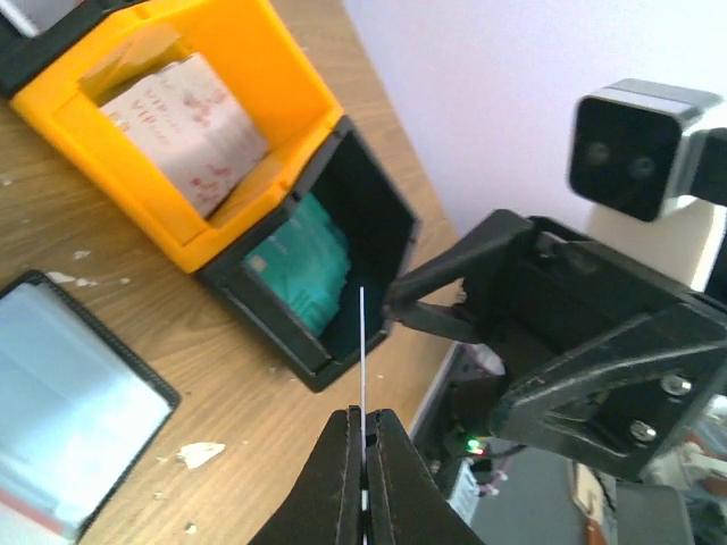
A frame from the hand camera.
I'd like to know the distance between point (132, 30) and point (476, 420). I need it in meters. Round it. 0.43
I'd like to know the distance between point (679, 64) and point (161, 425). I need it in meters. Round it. 0.66
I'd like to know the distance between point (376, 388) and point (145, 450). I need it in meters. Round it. 0.22
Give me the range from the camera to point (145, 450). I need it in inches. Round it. 9
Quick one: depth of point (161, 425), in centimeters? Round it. 24
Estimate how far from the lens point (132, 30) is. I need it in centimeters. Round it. 22
